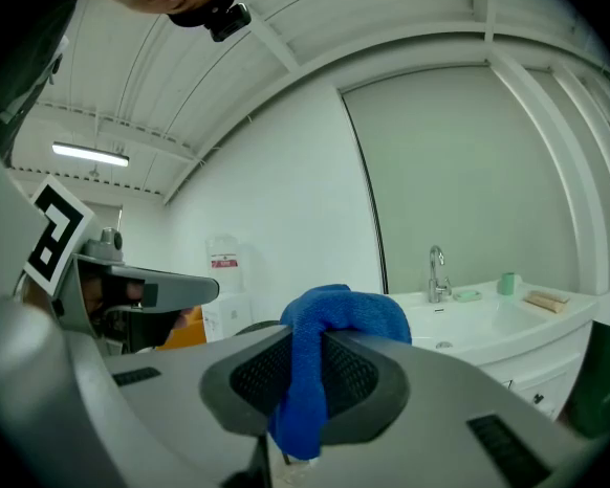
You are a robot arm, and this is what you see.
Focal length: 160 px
What's the depth to point 301,147? Roughly is fine.
44in
Which is nearer to the camera, would you say: point 232,234 or point 264,368?
Point 264,368
Point 356,302 closer than 2in to the lens? (Y/N)
N
